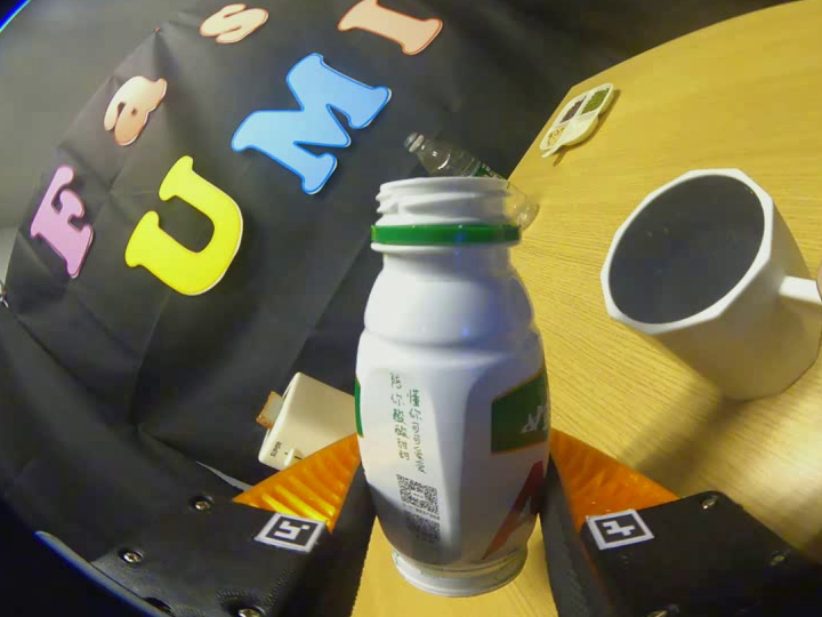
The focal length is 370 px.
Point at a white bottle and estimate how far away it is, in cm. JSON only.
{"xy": [449, 357], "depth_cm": 8.2}
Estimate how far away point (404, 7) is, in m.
0.805
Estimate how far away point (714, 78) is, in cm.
35.4
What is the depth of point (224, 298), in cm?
71.6
